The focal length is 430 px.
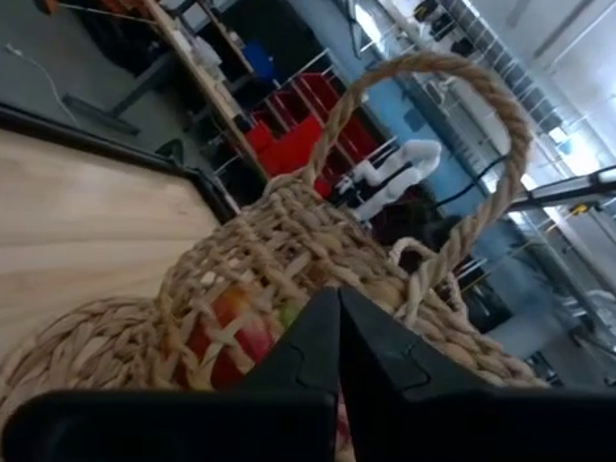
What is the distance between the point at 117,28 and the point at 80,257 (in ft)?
14.340

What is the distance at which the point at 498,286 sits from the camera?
14.773 feet

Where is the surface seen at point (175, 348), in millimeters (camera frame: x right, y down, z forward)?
(-69, 61, 219)

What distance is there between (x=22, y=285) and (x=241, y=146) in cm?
232.3

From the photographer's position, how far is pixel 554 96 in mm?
3907

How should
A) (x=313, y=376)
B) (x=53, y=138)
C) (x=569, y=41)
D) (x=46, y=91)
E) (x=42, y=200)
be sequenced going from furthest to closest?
(x=569, y=41), (x=46, y=91), (x=53, y=138), (x=42, y=200), (x=313, y=376)

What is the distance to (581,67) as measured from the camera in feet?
11.709

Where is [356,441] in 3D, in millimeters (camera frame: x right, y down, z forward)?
(9, 41, 82)

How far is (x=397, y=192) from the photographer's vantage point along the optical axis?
2.728m

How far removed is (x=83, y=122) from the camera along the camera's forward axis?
282.6cm

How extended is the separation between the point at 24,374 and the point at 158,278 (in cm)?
22.1

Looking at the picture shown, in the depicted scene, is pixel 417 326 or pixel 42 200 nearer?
pixel 417 326

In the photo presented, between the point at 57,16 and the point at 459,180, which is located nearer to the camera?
the point at 57,16

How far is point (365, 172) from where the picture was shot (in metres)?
2.805

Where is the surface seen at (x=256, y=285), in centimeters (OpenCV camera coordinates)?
(-2.7, 2.9, 22.4)

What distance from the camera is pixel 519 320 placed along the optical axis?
174.69 inches

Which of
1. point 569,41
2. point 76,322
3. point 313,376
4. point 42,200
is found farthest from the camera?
point 569,41

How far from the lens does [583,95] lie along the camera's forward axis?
12.008 feet

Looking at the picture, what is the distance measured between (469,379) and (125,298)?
1.213ft

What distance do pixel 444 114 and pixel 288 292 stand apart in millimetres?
5040

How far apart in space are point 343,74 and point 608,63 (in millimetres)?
2881

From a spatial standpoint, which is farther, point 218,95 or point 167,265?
point 218,95

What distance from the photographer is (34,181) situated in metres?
0.384
